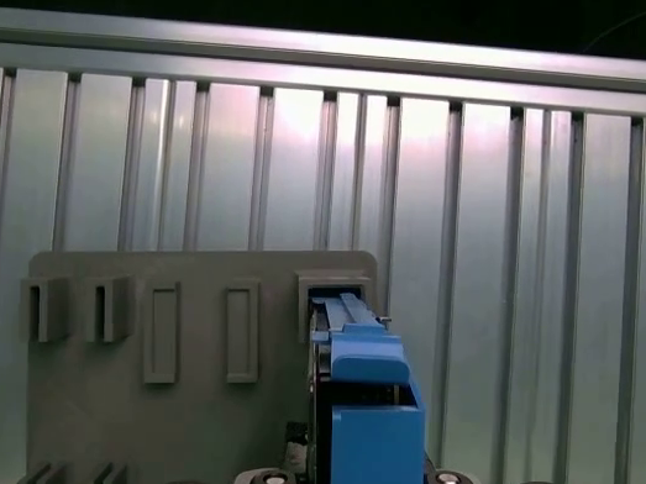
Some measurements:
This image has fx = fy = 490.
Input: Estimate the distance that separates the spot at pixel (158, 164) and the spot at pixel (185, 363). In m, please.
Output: Estimated: 0.121m.
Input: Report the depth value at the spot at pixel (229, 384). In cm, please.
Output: About 29.0cm from the camera.
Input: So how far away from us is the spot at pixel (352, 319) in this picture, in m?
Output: About 0.171m from the camera.
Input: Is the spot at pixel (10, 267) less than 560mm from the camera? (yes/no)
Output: Yes
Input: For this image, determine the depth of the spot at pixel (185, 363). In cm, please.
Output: 28.9cm, roughly.
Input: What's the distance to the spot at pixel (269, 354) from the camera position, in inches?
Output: I'd estimate 11.5in.
